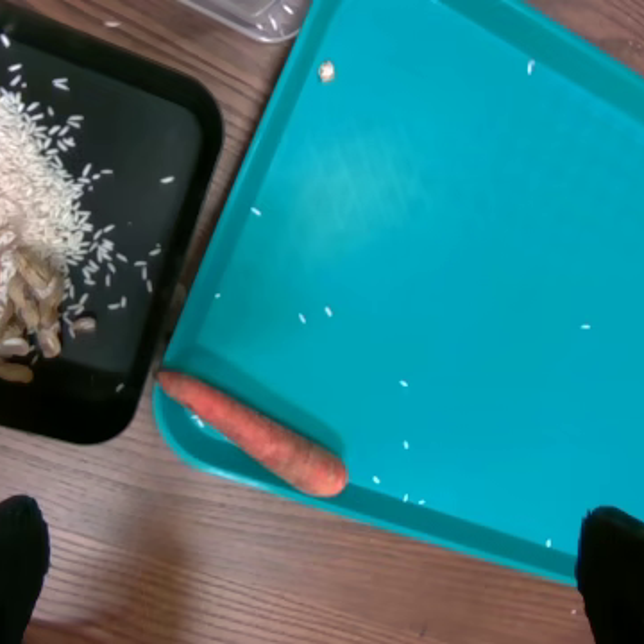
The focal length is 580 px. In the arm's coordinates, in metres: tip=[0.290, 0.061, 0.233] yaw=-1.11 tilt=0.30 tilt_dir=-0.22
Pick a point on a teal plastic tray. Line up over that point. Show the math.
Teal plastic tray: at (517, 258)
Going straight down, the gripper lands at: (232, 290)
Offset right in the image ≈ 0.169 m
Offset up in the image ≈ 0.017 m
Image right, in the arm's axes = (cos(yaw), sin(yaw)) = (cos(-1.11), sin(-1.11)) = (0.445, -0.896)
Image up, in the arm's axes = (-sin(yaw), cos(yaw)) = (0.896, 0.445)
Move = offset right × image right + offset up × image up = 0.169 × (0.445, -0.896) + 0.017 × (0.896, 0.445) = (0.090, -0.144) m
Target = tip + move = (0.290, 0.061) + (0.090, -0.144) = (0.380, -0.083) m
Length of the move = √(0.090² + (-0.144)²) = 0.170 m
Lined up before moving (within 0.02 m)? 0.170 ≥ 0.02, so no
